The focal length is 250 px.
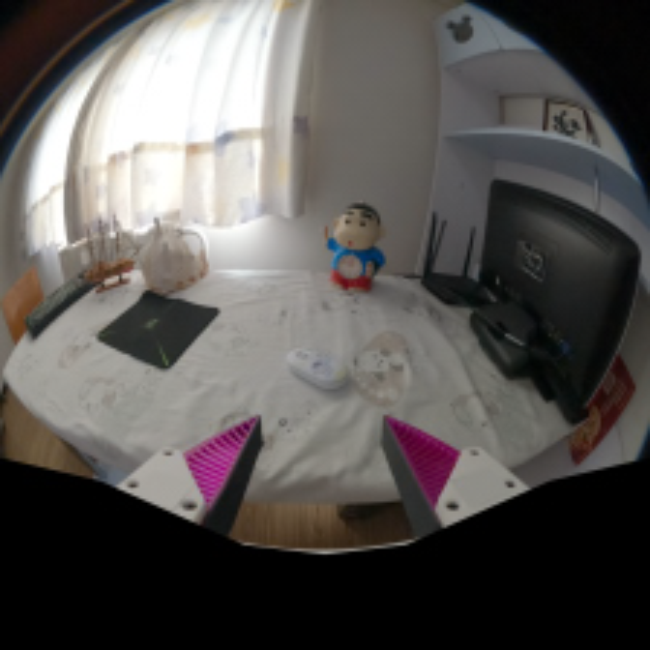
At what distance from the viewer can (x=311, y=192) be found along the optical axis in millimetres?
830

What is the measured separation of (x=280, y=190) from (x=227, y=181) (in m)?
0.19

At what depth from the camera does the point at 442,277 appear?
2.403 feet

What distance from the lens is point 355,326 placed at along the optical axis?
1.709 feet

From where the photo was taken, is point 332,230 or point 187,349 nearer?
point 187,349

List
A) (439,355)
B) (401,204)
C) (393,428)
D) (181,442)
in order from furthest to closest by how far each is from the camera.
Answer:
1. (401,204)
2. (439,355)
3. (181,442)
4. (393,428)

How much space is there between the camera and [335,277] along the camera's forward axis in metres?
0.66

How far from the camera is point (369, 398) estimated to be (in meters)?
0.36

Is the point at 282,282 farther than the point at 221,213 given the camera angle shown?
No

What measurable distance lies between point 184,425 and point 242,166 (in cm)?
72.5

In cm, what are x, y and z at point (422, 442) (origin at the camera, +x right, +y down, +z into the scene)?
(5.0, 6.1, 11.4)

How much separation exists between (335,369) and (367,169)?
2.468 ft

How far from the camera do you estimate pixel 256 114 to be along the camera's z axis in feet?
2.01

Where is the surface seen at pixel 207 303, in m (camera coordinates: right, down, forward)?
(-0.274, -0.048, 0.545)

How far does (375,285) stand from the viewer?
69.5cm

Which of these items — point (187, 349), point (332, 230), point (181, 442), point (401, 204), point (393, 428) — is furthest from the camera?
point (401, 204)

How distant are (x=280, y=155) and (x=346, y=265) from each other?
0.47 m

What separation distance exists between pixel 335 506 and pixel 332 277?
895 millimetres

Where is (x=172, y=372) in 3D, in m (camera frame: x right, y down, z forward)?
(-0.250, 0.080, 0.357)

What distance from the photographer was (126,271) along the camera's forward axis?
579 millimetres

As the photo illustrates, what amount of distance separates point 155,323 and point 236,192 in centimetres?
47.6

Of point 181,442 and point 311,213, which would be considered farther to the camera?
point 311,213

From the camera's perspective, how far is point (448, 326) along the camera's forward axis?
0.56 m
